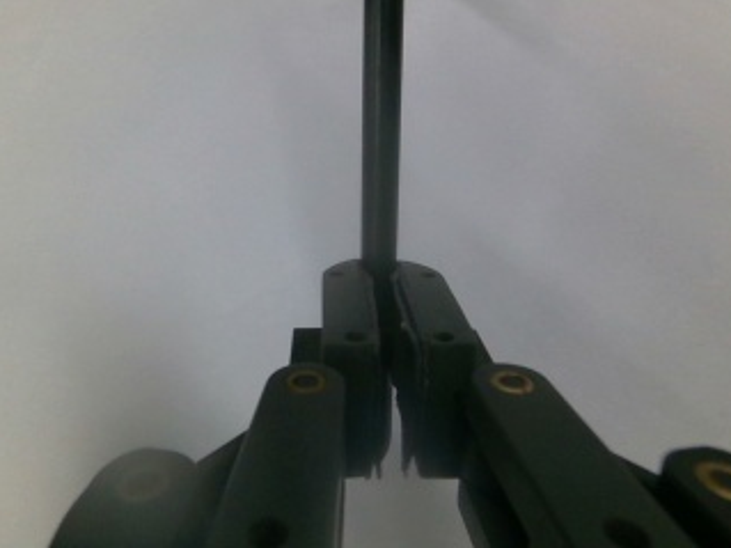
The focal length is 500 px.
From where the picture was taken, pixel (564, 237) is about fifteen centimetres away.
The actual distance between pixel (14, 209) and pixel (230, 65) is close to ten centimetres.
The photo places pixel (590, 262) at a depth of fifteen centimetres.
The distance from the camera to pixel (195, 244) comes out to sixteen centimetres.
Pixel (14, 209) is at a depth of seventeen centimetres.
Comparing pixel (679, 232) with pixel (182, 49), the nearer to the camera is pixel (679, 232).
